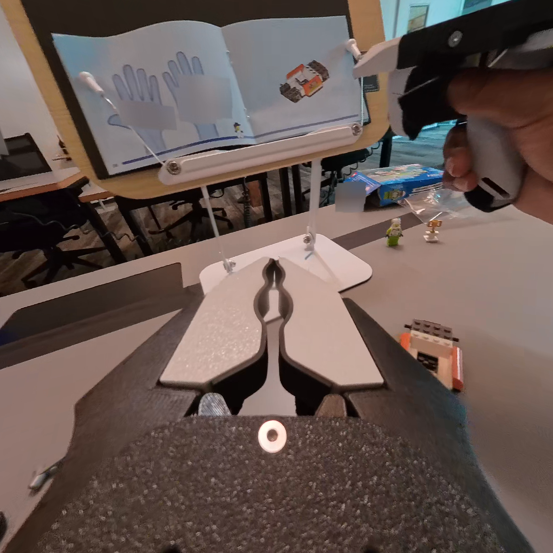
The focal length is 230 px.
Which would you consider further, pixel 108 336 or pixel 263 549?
pixel 108 336

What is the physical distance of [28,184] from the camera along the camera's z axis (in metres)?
1.248

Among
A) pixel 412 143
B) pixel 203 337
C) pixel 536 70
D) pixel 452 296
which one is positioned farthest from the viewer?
pixel 412 143

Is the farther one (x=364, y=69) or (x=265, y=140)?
(x=265, y=140)

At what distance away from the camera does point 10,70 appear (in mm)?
2765

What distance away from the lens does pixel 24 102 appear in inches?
114.93

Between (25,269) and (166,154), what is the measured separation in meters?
3.010

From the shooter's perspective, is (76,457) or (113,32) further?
(113,32)

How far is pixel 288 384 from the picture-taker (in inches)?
2.92

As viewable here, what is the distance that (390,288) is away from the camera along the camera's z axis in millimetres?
291

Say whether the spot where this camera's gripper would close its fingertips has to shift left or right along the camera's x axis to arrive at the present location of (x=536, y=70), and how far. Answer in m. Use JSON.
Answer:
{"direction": "right", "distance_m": 0.130}

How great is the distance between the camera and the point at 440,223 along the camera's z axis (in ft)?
1.152

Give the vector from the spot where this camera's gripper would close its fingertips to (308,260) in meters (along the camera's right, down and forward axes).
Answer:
(0.051, -0.016, 0.219)

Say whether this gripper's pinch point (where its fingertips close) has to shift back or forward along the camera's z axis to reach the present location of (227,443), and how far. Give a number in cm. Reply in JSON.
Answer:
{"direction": "back", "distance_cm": 9.6}

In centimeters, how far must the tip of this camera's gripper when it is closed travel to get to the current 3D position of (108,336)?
26.9

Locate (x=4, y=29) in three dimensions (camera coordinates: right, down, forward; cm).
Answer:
(-306.7, -278.8, 261.6)

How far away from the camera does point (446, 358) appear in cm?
20.3

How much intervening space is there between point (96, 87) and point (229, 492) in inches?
10.73

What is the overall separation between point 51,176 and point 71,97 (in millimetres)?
1795

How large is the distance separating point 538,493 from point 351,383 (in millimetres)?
179

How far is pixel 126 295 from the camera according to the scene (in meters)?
0.360

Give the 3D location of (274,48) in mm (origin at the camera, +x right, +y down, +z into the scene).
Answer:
(-2, -221, 225)

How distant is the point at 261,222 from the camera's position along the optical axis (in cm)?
230.2

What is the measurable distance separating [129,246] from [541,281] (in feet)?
8.738

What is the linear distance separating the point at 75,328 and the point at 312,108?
15.69 inches

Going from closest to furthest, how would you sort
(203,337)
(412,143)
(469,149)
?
(203,337) < (469,149) < (412,143)

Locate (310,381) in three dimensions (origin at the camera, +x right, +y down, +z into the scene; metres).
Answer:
(0.010, 0.030, 0.067)
